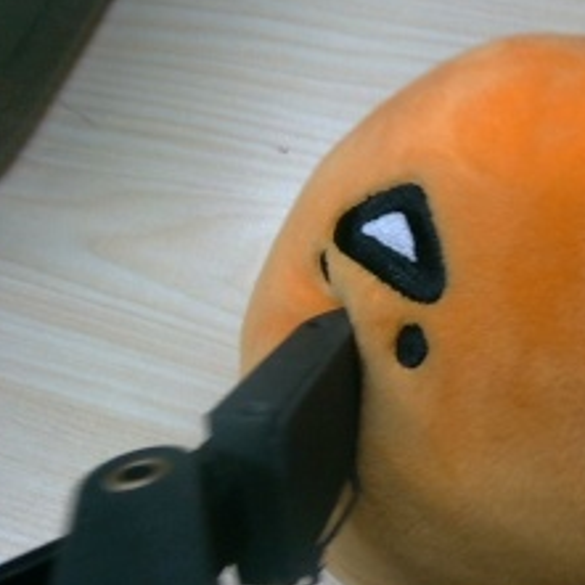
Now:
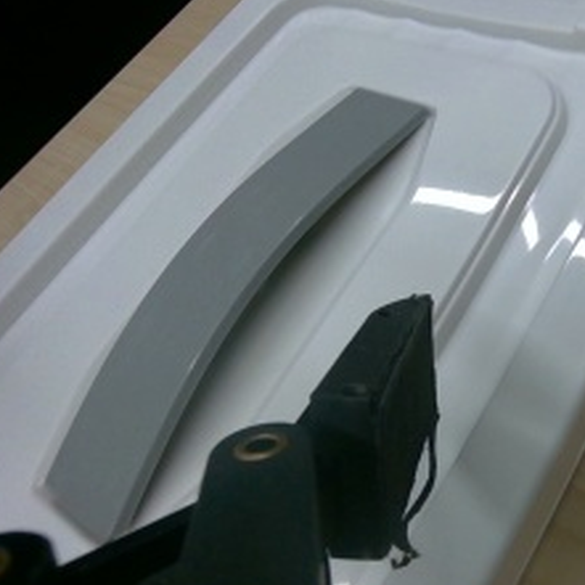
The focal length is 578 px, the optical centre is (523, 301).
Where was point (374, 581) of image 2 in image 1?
out of view
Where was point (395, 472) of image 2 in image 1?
on the gripper
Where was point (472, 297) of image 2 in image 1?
out of view
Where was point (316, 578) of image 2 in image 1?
on the gripper
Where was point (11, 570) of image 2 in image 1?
on the gripper
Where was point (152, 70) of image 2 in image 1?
out of view
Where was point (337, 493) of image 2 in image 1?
on the gripper
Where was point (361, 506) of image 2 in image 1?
on the gripper
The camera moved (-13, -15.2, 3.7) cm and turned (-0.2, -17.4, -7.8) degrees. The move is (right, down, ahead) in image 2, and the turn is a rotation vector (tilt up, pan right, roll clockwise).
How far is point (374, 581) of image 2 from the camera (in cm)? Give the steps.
Same point in image 1: out of view, so can't triangulate
Depth by eye ≈ 10.1 cm
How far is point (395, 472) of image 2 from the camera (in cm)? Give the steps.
Same point in image 1: it moves with the camera, so can't triangulate
Depth by eye ≈ 7.6 cm
